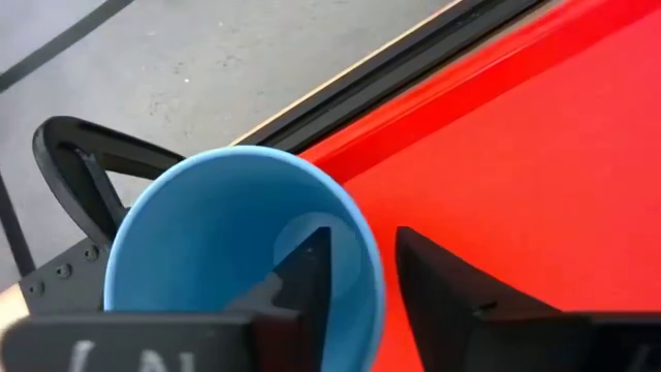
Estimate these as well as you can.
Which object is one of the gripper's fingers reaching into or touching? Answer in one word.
Cup

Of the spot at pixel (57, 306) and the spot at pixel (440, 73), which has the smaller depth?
the spot at pixel (440, 73)

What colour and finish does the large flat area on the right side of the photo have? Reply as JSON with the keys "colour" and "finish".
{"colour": "red", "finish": "smooth"}

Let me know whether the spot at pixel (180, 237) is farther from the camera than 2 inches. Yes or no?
yes

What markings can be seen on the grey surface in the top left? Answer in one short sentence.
It has dark straight lines across it and some small specks and scuffs.

